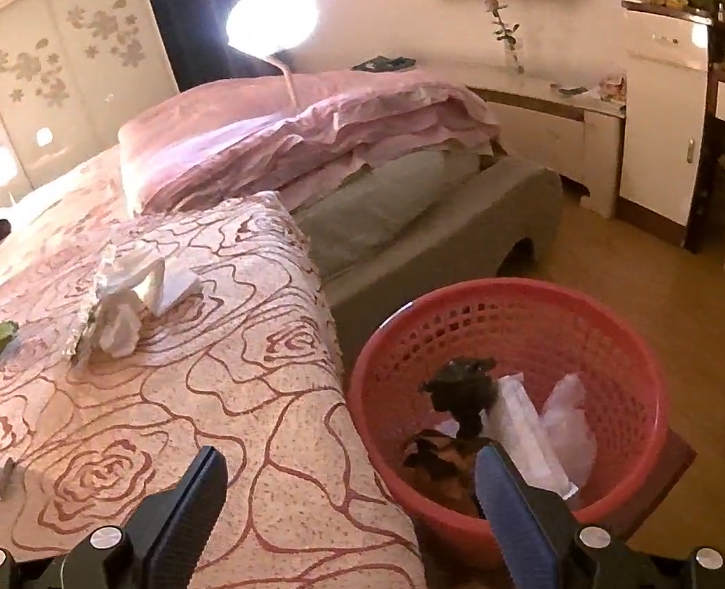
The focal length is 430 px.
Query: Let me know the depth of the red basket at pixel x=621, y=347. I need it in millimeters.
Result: About 264 mm
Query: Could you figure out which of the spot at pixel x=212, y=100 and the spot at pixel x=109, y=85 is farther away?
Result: The spot at pixel x=109, y=85
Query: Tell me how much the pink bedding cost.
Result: The photo doesn't show what the pink bedding cost, so I can't tell.
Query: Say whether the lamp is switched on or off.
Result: Switched on
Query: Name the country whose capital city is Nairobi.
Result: Nairobi is the capital city of Kenya.
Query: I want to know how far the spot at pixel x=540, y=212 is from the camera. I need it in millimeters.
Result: About 1110 mm
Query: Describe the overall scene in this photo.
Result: A gripper is held over a bedroom scene, with a flower-patterned fabric surface on the left and a red plastic container holding a few discarded-looking items on the right. Behind them are pink bedding, a glowing light and pale furniture along the wall. The floor on the right looks like brown wood.
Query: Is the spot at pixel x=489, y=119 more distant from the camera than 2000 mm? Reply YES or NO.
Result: NO
